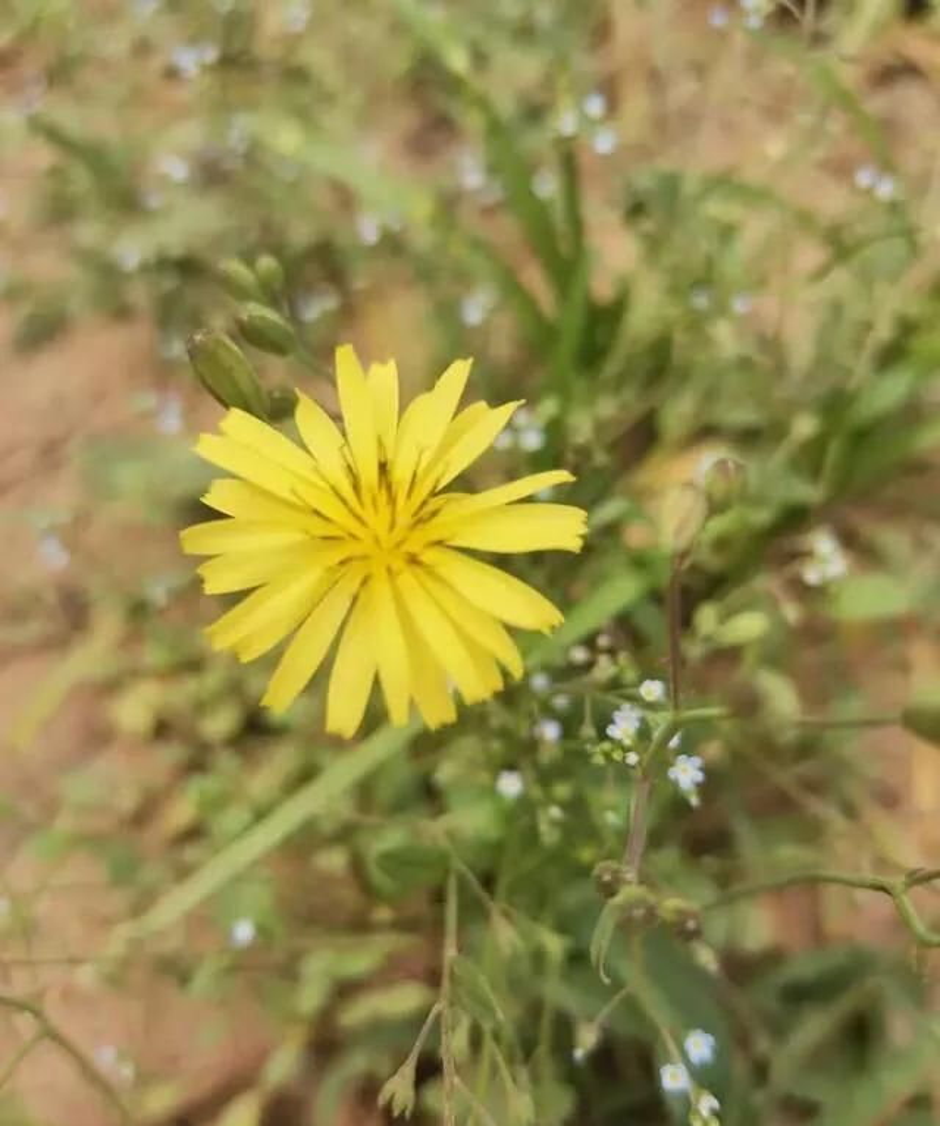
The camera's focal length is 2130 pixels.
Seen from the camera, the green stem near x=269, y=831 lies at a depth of 14.8 centimeters.
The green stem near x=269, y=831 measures 0.2 centimeters across.
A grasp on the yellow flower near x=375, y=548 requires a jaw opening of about 2.4 centimeters.
